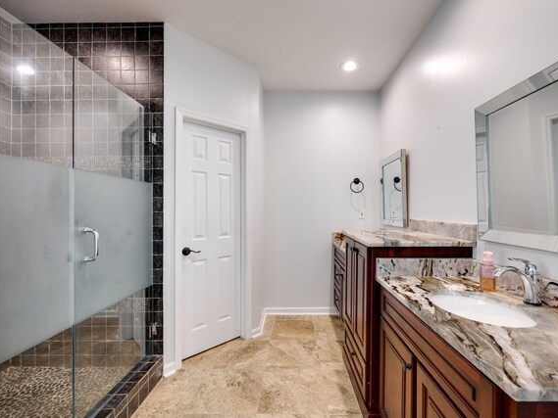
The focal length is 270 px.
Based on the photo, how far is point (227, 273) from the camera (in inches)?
98.4

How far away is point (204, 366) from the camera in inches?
83.7

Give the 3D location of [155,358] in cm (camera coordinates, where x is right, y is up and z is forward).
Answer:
(-91, -111, 198)

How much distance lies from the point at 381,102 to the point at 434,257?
2.19 m

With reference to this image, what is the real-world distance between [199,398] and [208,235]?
119cm

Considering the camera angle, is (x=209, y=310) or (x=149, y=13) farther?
(x=209, y=310)

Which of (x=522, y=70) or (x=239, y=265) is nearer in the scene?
(x=522, y=70)

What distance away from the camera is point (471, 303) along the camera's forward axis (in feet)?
3.70

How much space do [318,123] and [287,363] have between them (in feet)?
8.15

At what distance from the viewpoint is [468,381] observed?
0.71m

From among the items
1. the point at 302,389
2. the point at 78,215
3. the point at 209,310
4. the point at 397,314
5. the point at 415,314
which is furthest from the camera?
the point at 209,310

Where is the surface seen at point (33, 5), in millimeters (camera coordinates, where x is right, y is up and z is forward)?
(-1710, 1423, 1875)

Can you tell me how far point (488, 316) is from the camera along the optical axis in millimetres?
1076

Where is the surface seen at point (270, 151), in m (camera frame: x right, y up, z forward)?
(-0.10, 0.68, 3.14)

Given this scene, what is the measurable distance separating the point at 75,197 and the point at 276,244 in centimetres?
205

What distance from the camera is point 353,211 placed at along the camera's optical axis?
10.3 ft

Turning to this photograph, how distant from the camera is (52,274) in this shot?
4.33 feet

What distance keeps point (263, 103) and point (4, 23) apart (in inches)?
82.8

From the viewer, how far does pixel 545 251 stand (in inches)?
40.8

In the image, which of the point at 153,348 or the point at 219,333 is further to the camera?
the point at 219,333

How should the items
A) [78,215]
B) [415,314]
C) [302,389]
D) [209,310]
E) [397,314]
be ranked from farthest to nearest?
1. [209,310]
2. [302,389]
3. [78,215]
4. [397,314]
5. [415,314]

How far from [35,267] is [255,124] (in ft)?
6.60

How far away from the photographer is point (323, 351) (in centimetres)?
232
